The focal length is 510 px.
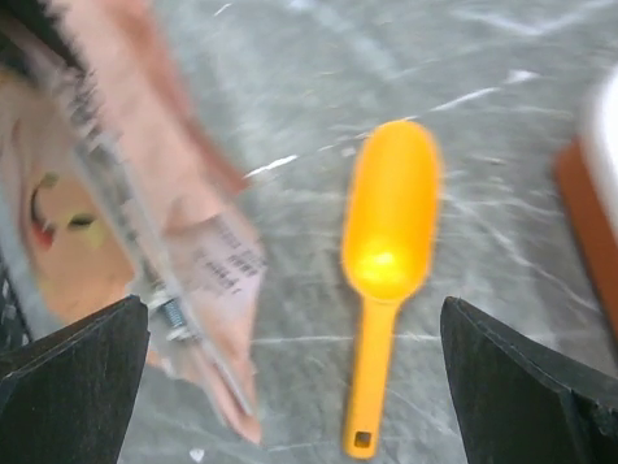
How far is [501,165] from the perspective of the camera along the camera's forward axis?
0.408m

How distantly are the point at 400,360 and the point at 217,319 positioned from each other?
0.560ft

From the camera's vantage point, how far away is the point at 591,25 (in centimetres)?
43.5

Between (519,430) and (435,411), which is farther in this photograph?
(435,411)

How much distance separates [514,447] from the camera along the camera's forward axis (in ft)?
0.306

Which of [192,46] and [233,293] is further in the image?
[192,46]

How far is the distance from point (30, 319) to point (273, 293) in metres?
0.166

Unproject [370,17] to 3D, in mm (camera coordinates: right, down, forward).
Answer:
(49, -169, 404)

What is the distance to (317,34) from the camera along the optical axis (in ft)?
1.298

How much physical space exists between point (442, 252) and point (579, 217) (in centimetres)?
10.7

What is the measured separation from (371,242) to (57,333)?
0.263 metres

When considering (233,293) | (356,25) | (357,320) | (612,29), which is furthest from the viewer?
(612,29)

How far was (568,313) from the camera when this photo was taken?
0.404 meters

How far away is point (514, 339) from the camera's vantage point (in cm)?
10.7

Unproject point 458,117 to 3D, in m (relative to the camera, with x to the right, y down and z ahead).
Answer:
(0.119, -0.091, 0.407)

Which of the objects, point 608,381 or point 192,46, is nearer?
point 608,381

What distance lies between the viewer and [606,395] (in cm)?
7.7

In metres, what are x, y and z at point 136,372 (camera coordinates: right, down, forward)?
(-0.047, 0.039, 0.139)

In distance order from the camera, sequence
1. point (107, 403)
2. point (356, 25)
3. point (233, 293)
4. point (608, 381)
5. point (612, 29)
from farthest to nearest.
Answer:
point (612, 29), point (356, 25), point (233, 293), point (107, 403), point (608, 381)

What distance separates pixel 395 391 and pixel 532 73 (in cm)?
28.1

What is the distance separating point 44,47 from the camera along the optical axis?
0.616 feet

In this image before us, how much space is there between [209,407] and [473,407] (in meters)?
0.273

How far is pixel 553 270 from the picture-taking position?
0.406 meters
